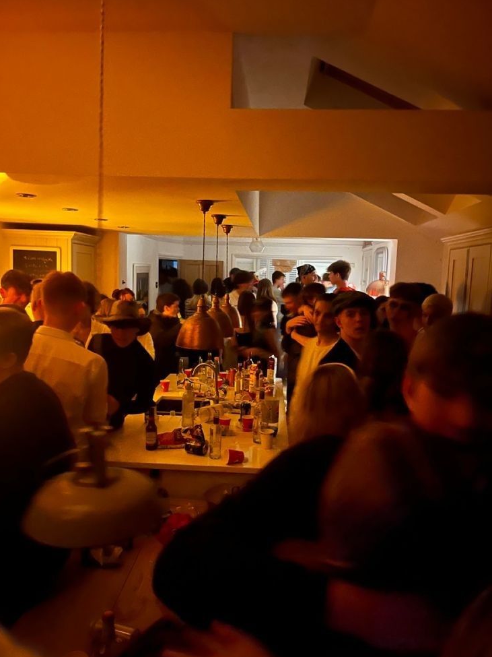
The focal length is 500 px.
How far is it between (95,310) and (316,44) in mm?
2551

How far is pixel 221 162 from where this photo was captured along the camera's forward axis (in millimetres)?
2514

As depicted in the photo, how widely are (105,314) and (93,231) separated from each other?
410cm

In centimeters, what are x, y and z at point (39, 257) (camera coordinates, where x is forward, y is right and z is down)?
(642, -265, -92)

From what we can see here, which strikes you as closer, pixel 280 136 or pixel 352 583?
pixel 352 583

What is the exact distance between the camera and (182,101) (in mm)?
2492

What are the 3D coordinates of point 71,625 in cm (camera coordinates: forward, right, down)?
(183, -64, 109)

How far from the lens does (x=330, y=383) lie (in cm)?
145

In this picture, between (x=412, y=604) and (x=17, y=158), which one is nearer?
(x=412, y=604)

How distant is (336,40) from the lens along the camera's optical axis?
2.63 metres

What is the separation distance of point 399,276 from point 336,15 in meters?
4.13

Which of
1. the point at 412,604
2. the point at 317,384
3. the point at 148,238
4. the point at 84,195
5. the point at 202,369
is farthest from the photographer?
the point at 148,238

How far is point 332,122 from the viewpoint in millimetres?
2485

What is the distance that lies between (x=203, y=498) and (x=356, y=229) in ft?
13.8

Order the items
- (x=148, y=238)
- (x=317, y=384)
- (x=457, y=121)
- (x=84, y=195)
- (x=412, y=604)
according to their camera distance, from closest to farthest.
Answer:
1. (x=412, y=604)
2. (x=317, y=384)
3. (x=457, y=121)
4. (x=84, y=195)
5. (x=148, y=238)

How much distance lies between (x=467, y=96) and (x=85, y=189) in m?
2.37

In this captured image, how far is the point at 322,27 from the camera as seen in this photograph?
7.90 feet

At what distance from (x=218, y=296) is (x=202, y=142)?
2298 millimetres

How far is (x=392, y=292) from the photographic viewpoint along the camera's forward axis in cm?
336

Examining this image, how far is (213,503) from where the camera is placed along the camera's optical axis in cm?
239

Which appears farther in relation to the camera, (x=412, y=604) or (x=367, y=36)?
(x=367, y=36)

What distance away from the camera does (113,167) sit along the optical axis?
99.6 inches

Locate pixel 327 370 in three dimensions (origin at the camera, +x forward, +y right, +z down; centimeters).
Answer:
(153, 25, 13)
